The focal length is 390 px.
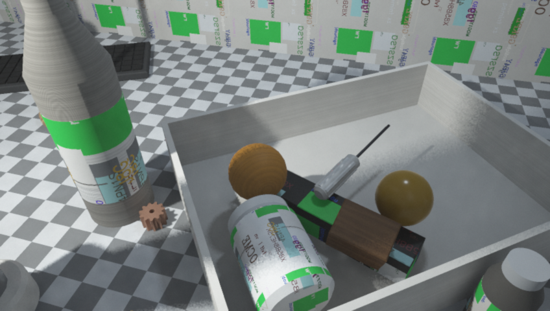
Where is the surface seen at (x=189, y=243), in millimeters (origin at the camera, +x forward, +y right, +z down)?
(433, -95, 98)

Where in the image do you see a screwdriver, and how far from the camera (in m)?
(341, 172), 0.428 m

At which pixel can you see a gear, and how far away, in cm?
(153, 216), 43.9 cm

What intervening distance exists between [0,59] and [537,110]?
94.3 cm

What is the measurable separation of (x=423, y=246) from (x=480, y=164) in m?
0.171

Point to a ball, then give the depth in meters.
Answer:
(404, 197), 0.371 meters

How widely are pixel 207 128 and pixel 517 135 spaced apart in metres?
0.380

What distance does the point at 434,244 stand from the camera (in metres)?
0.425

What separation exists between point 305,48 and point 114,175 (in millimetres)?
476

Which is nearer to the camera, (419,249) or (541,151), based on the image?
(419,249)

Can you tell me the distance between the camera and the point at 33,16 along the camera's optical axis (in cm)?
31.3

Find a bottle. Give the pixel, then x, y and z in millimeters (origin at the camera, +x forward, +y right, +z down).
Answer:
(512, 284), at (299, 181, 98)

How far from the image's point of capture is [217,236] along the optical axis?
17.16 inches

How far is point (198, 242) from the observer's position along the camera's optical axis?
342 millimetres

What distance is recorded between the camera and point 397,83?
58.4cm

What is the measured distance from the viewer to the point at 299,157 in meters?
0.536

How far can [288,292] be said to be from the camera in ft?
1.029

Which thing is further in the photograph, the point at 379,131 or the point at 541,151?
the point at 379,131

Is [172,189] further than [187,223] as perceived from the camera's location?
Yes

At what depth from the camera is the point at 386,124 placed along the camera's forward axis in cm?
59.1

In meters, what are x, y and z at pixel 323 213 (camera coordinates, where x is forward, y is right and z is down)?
(0.413, 0.052, 0.061)
